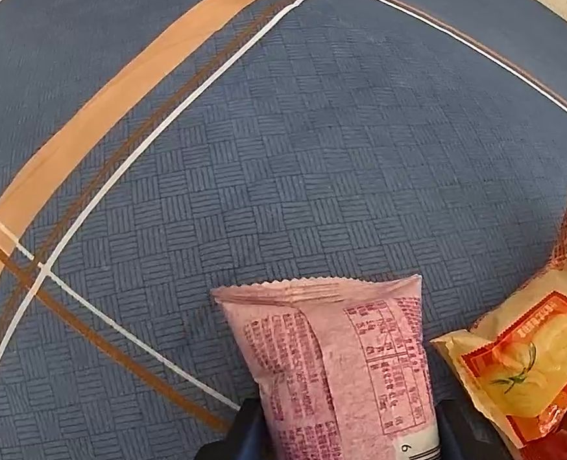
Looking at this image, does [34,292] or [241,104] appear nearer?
[34,292]

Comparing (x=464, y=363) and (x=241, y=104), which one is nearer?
(x=464, y=363)

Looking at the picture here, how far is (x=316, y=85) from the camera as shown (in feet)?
0.57

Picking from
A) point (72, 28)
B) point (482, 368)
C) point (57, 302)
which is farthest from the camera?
point (72, 28)

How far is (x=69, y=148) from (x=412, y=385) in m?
0.16

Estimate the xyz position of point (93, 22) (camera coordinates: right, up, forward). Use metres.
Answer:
(-0.114, 0.126, 0.192)

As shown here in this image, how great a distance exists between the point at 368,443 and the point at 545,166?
0.542 feet

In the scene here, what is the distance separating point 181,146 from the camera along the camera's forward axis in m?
0.16

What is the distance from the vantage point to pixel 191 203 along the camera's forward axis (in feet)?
0.48

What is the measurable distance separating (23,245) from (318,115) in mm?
132

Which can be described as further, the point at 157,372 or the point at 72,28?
the point at 72,28

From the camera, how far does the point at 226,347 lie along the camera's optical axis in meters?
0.12

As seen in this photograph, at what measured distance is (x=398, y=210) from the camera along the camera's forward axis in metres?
0.15

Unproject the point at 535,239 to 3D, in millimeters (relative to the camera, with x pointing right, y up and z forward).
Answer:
(110, 0, 151)

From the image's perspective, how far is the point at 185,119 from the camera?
16.2 cm

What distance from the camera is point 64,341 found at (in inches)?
4.77

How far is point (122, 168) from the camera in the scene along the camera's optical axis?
0.15 metres

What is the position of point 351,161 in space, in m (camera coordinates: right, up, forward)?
(0.026, 0.028, 0.158)

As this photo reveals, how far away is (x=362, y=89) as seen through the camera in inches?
6.92

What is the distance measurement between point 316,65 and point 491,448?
0.564ft

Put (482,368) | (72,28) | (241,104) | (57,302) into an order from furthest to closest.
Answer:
1. (72,28)
2. (241,104)
3. (57,302)
4. (482,368)

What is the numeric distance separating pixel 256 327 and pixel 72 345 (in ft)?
0.24
